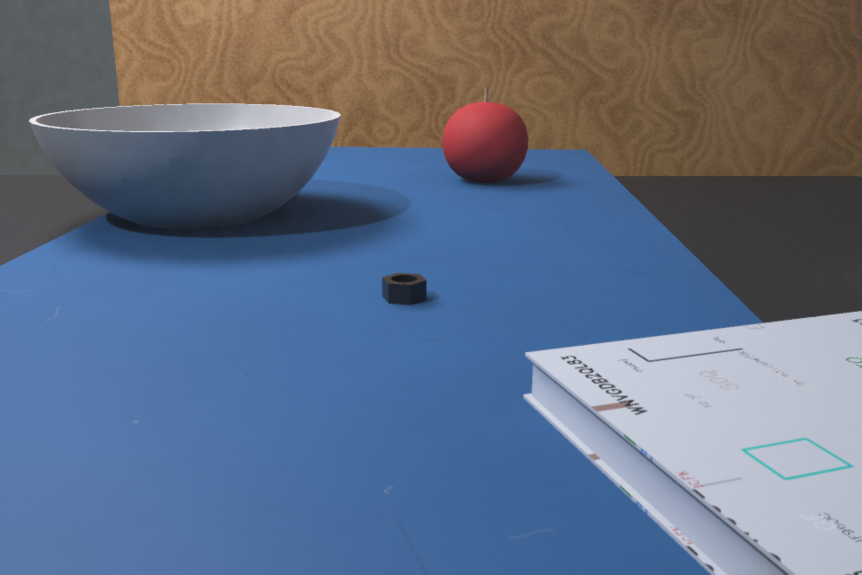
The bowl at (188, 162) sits 15.9 inches from the camera.
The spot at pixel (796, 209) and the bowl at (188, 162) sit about 14.6 inches from each other.
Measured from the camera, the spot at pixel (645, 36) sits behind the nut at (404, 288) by 25.0 inches.
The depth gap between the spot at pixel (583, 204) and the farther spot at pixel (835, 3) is 16.9 inches.
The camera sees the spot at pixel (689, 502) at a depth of 6.9 inches.
